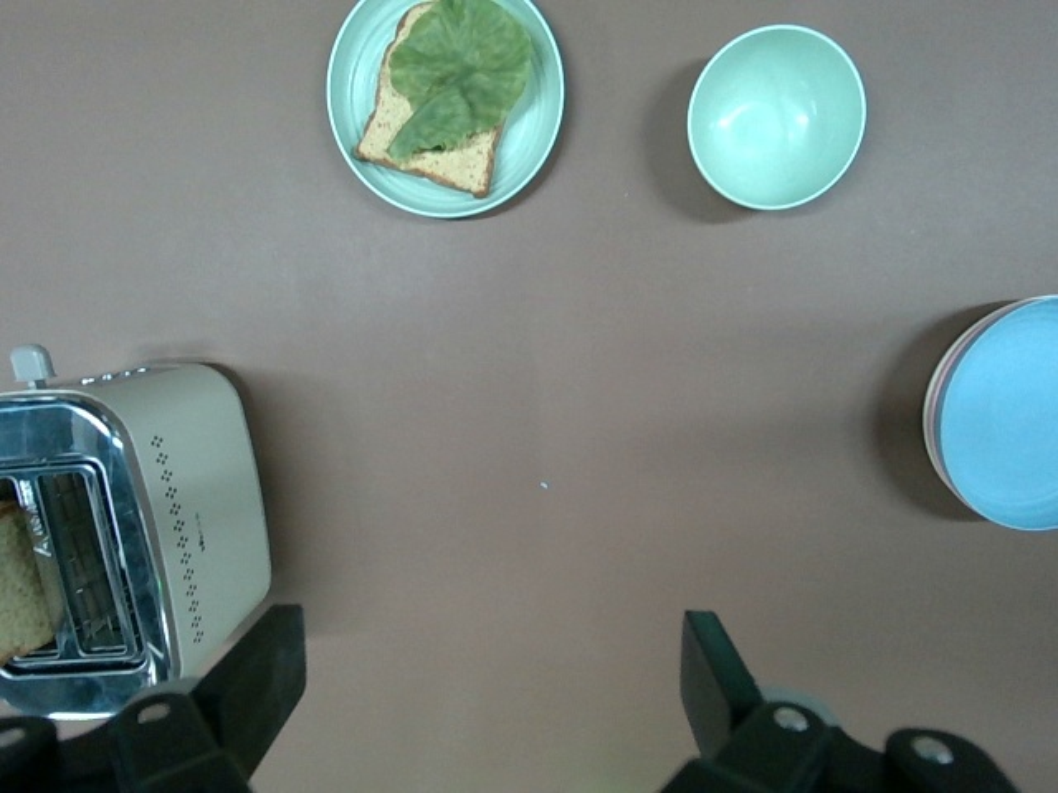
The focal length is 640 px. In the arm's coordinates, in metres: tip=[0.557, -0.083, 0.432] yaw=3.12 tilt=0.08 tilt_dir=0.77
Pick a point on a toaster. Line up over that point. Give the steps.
Toaster: at (129, 470)
Where the gripper would land: (550, 402)
Error right in the image ≈ -0.286 m
Error up in the image ≈ -0.018 m
Image right, in the arm's axes = (cos(yaw), sin(yaw)) = (cos(3.12), sin(3.12)) = (-1.000, 0.022)
Image up, in the arm's axes = (-sin(yaw), cos(yaw)) = (-0.022, -1.000)
Move = error right · image right + error up · image up = -0.286 · (-1.000, 0.022) + (-0.018) · (-0.022, -1.000) = (0.286, 0.012) m
Target = tip + move = (0.557, -0.083) + (0.286, 0.012) = (0.843, -0.071) m
Distance to move = √(0.286² + 0.012²) = 0.286 m
Lined up to begin with (within 0.02 m)? 0.286 ≥ 0.02, so no
